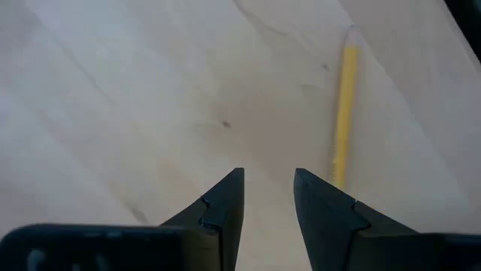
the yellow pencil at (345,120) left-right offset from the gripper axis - Right 56 mm.
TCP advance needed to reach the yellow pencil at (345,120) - 55 mm.
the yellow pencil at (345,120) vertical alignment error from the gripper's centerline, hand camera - Up 13 mm.
